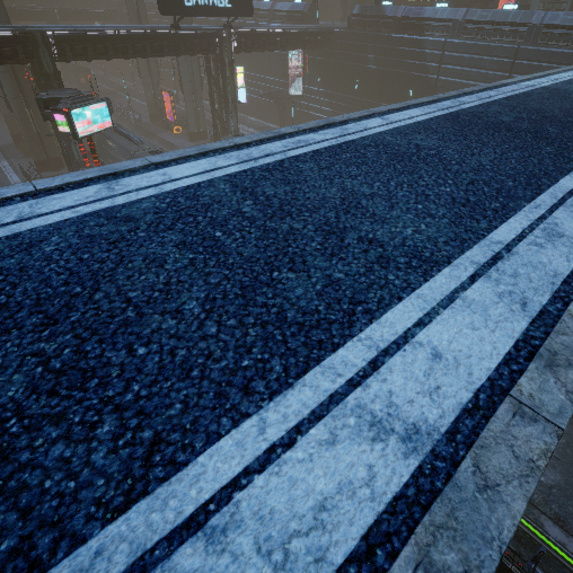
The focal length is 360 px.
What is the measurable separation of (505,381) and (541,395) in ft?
0.59

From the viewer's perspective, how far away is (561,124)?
6.35m

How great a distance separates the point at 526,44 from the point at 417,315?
3287cm

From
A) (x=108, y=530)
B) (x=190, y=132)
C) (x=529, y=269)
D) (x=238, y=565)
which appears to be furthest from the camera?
(x=190, y=132)

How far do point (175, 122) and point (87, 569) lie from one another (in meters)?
49.6

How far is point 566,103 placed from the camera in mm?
7890

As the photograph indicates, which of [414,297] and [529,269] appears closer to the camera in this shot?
[414,297]

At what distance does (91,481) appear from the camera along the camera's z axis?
1687 mm

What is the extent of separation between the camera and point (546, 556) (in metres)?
12.2

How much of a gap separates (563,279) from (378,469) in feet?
7.49

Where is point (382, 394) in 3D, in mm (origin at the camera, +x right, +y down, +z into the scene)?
(528, 574, 1970)

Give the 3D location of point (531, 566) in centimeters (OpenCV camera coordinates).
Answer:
(745, 842, 1111)

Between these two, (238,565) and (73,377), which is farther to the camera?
(73,377)

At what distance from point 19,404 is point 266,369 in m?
1.25

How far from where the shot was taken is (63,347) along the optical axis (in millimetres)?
2269

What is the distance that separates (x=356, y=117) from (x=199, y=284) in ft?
17.5

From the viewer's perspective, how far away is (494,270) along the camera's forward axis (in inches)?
111

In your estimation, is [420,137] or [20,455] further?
[420,137]

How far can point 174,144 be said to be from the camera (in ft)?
138

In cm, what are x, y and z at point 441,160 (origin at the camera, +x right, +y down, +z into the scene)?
(217, -176, 476)

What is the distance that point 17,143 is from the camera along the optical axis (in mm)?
41265

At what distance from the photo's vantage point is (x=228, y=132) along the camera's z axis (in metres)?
34.4

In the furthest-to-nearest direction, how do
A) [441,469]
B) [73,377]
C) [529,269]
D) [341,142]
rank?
[341,142] → [529,269] → [73,377] → [441,469]
